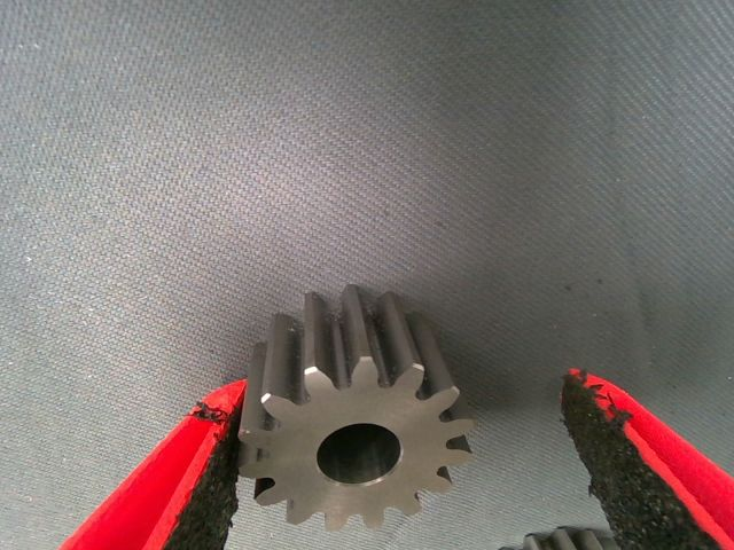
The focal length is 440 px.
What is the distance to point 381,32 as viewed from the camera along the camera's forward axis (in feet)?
0.229

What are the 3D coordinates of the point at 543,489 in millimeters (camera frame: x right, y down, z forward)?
(50, 65, 128)

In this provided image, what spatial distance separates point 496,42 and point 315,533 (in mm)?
128

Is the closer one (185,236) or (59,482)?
(185,236)

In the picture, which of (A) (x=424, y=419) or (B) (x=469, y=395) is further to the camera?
(B) (x=469, y=395)

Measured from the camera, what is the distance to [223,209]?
7.9 centimetres

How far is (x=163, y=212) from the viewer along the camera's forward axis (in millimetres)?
78

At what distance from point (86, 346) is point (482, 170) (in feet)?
0.278

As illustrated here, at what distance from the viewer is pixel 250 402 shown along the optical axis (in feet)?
0.259

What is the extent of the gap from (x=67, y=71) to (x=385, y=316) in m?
0.066

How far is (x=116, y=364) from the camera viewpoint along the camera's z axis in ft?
0.294

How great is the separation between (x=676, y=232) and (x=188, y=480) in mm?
105

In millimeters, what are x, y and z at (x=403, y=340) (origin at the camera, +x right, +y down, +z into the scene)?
(5, 13, 78)

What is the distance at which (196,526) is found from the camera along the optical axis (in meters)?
0.066

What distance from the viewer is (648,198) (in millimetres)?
90

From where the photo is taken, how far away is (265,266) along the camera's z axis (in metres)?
0.085

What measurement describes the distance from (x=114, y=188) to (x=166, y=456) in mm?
45

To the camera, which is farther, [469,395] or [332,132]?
[469,395]

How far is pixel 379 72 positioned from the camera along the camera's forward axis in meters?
0.072

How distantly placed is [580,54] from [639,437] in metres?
0.066

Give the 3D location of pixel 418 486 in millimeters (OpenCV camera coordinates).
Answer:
(8, 41, 83)
